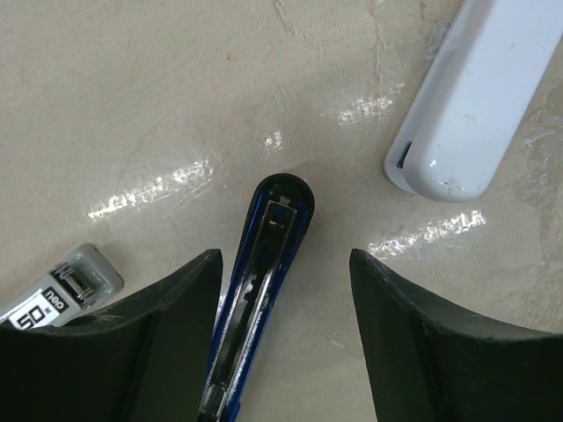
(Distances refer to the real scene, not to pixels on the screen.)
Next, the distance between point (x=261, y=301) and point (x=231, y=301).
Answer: 1.5 centimeters
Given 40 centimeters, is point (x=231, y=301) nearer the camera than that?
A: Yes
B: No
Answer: A
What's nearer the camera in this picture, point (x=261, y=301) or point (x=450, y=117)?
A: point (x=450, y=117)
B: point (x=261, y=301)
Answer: A
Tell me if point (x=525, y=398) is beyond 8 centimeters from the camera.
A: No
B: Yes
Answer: A
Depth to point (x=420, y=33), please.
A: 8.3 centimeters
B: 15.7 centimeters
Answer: B
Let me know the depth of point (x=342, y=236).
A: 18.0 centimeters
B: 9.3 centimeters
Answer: A
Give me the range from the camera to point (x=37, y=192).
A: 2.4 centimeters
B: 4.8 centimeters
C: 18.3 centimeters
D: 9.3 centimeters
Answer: C
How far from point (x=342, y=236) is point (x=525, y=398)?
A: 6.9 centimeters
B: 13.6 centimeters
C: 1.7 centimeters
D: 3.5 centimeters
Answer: B
